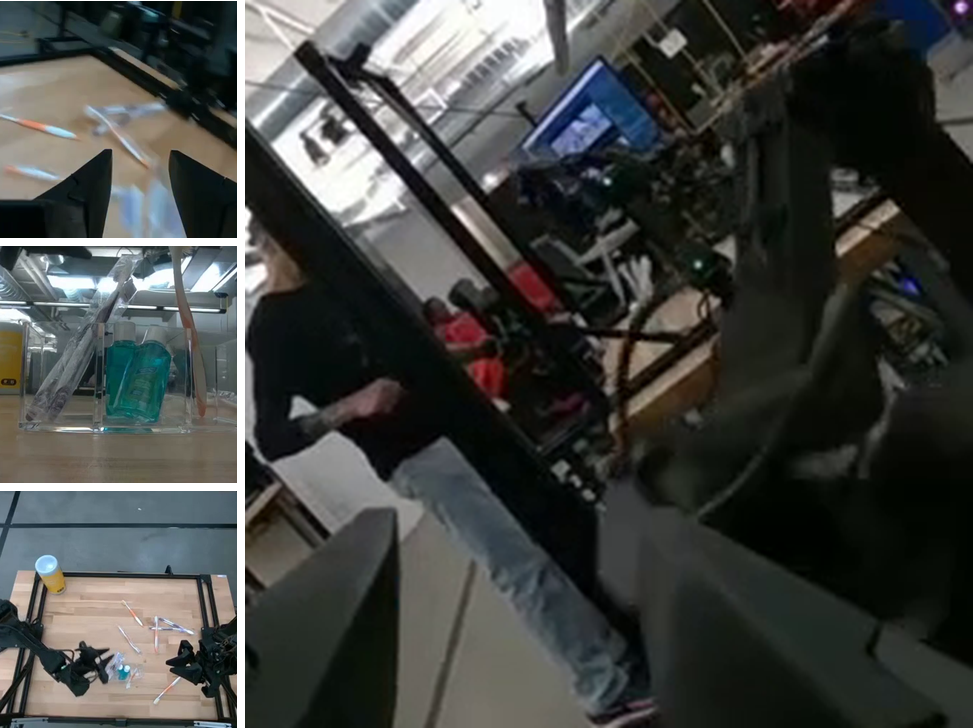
Question: Between the point at (802, 316) and the point at (475, 73), which is further from where the shot was taken? Return JSON.
Answer: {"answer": "point at (475, 73)"}

Question: Report the point-to-point distance between the point at (762, 325) and the point at (647, 619). Use centimetres. Roughly is fine. Return JSON.
Answer: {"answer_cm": 37}

Question: Please tell me the depth of the point at (762, 325) as seen from the camera. Use centimetres. Roughly is fine. Return JSON.
Answer: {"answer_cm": 47}

Question: What is the depth value of the point at (836, 631)? Use centimetres. Roughly is fine. Return JSON.
Answer: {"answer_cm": 8}

